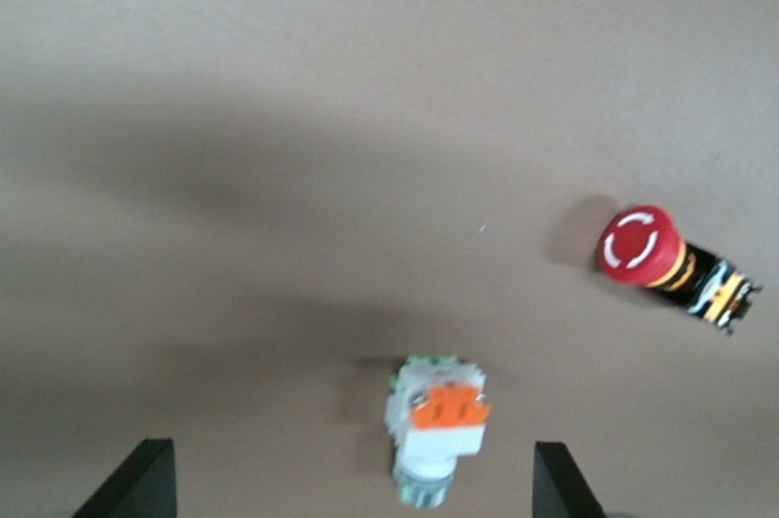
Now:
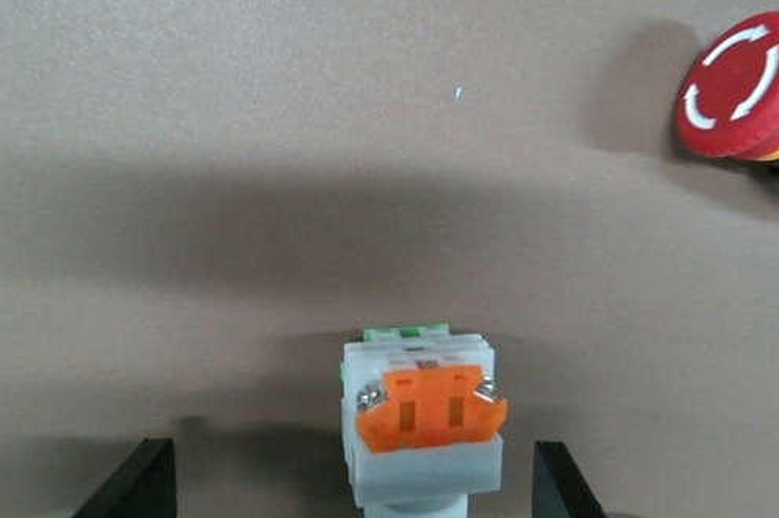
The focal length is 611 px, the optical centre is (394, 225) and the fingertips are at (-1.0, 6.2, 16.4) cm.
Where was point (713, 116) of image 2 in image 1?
[619, 259]
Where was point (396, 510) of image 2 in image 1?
[420, 461]
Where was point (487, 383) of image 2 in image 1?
[479, 395]
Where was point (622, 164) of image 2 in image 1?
[566, 271]
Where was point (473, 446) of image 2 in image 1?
[468, 429]
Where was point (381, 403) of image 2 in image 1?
[425, 404]
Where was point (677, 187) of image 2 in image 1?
[594, 287]
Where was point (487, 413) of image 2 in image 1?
[479, 412]
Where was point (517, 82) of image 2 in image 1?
[515, 221]
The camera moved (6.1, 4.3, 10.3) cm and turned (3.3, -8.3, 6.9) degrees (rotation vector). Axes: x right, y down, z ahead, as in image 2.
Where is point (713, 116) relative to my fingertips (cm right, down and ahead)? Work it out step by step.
Same point in image 1: (619, 259)
Lens distortion: small
Without the rotation = (619, 259) rotated by (-3.3, 8.3, -6.9) degrees = (732, 263)
Parallax in y = 263 - 116 = 147 px
Pixels from centre = 263 - 225 = 38 px
Depth = (focal length · move down - pixels from centre · move ahead) / parallax = (611 · 4.3 - 38 · 10.3) / 147 = (2627.3 - 391.4) / 147 = 2235.9 / 147 = 15.2 cm
Right of the camera = (x - centre x) · depth / focal length = (713 - 394) · 15.2 / 611 = 7.9 cm
Down from the camera = (y - centre y) · depth / focal length = (116 - 225) · 15.2 / 611 = -2.7 cm
Offset = (right, down, depth) - fingertips = (7.9, -2.7, 15.2) - (-1.0, 6.2, 16.4) = (8.9, -8.9, -1.2) cm
Between the fingers? no
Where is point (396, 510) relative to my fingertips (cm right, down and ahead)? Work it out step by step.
Same point in image 1: (420, 461)
Lens distortion: small
Without the rotation = (420, 461) rotated by (-3.3, 8.3, -6.9) degrees = (543, 497)
Parallax in x = 543 - 396 = 147 px
Pixels from centre = 543 - 394 = 149 px
Depth = (focal length · move right - pixels from centre · move ahead) / parallax = (611 · 6.1 - 149 · 10.3) / 147 = (3727.1 - 1534.7) / 147 = 2192.4 / 147 = 14.9 cm
Right of the camera = (x - centre x) · depth / focal length = (396 - 394) · 14.9 / 611 = 0.0 cm
Down from the camera = (y - centre y) · depth / focal length = (510 - 225) · 14.9 / 611 = 7.0 cm
Offset = (right, down, depth) - fingertips = (0.0, 7.0, 14.9) - (-1.0, 6.2, 16.4) = (1.0, 0.8, -1.5) cm
Between the fingers? yes
